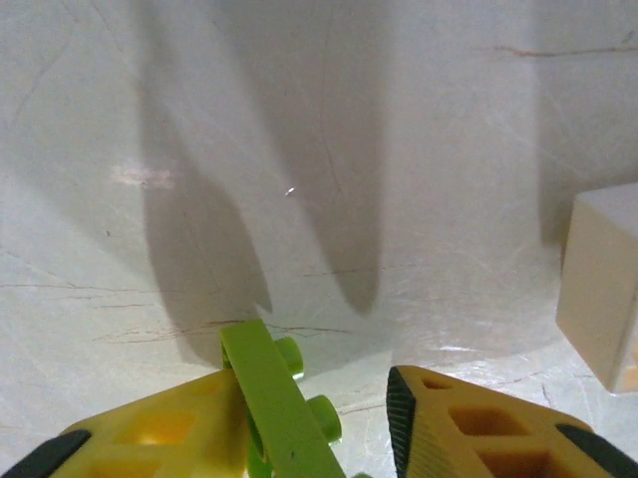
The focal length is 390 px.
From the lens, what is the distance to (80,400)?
103 mm

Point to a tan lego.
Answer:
(598,289)

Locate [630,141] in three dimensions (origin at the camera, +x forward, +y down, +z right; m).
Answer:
(0.068, -0.017, 0.055)

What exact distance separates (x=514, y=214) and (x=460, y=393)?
0.118 ft

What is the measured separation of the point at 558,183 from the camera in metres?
0.072

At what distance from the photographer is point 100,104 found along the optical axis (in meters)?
0.063

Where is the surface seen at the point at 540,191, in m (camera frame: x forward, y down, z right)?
(0.073, -0.009, 0.042)

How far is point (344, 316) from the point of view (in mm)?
88

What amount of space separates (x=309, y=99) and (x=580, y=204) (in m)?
0.051

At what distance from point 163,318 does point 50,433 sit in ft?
0.199

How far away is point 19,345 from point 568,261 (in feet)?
0.400

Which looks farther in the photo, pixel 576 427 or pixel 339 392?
pixel 339 392

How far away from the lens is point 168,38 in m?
0.058

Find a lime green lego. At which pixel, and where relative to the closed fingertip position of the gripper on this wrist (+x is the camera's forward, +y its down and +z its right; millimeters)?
(274,399), offset (-27, -8, -8)

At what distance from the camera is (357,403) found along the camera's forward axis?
0.345 ft

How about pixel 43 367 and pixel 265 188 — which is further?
pixel 43 367

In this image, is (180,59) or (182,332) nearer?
(180,59)

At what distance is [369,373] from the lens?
9.9cm

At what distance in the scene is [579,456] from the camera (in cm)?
5.5
